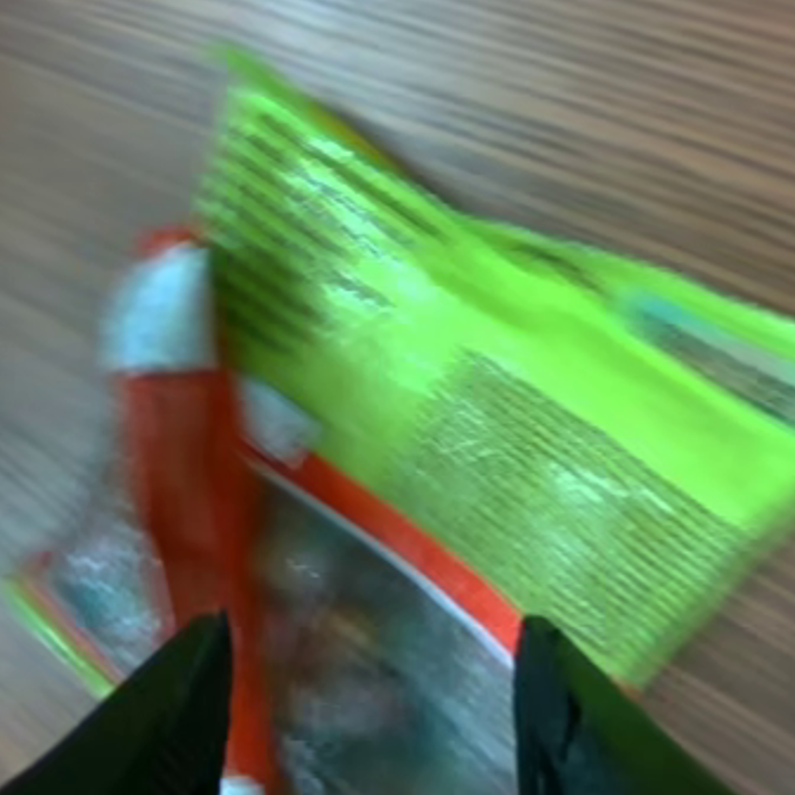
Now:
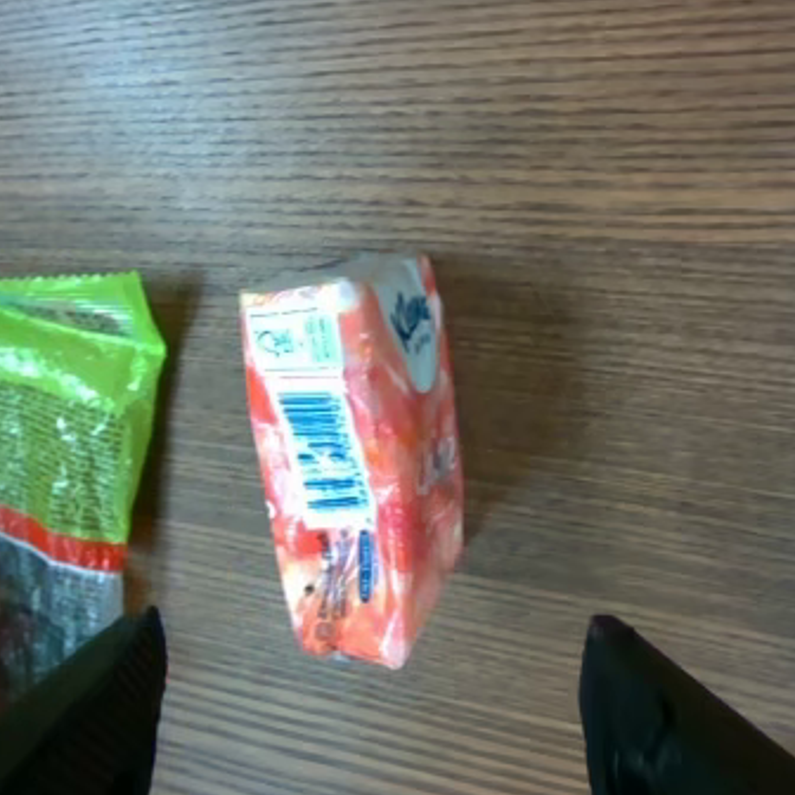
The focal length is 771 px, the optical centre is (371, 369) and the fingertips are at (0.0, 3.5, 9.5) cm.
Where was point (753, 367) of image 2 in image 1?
out of view
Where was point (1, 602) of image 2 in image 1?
[383, 661]
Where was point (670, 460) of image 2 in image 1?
out of view
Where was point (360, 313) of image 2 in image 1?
out of view
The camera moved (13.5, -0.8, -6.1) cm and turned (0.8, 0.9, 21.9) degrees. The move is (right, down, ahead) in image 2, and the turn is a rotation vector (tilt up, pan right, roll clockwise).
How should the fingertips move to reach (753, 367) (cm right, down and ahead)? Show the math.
Same point in image 1: out of view, so can't triangulate
Depth by eye ≈ 15.7 cm
Right of the camera = (x − centre x) × depth ÷ focal length = (753 − 371) × 15.7 ÷ 771 = 7.8 cm
Down from the camera = (y − centre y) × depth ÷ focal length = (367 − 369) × 15.7 ÷ 771 = 0.0 cm
From the fingertips = (right, down, depth) − fingertips = (7.8, 0.0, 15.7) − (0.0, 3.5, 9.5) = (7.8, -3.5, 6.2) cm
Between the fingers? no
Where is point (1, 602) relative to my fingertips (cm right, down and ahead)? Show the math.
Same point in image 1: (383, 661)
Lens distortion: small
Without the rotation = (383, 661) rotated by (-0.8, -0.9, -21.9) degrees = (482, 649)
Shift in x = 482 − 1 = 481 px
Pixels from centre = 482 − 371 = 111 px
Depth = (focal length × move right − pixels from centre × move ahead) ÷ shift = (771 × 13.5 − 111 × (-6.1)) ÷ 481 = (10408.5 − (-677.1)) ÷ 481 = 11085.6 ÷ 481 = 23.0 cm
Right of the camera = (x − centre x) × depth ÷ focal length = (1 − 371) × 23.0 ÷ 771 = -11.0 cm
Down from the camera = (y − centre y) × depth ÷ focal length = (602 − 369) × 23.0 ÷ 771 = 7.0 cm
From the fingertips = (right, down, depth) − fingertips = (-11.0, 7.0, 23.0) − (0.0, 3.5, 9.5) = (-11.0, 3.5, 13.5) cm
Between the fingers? no
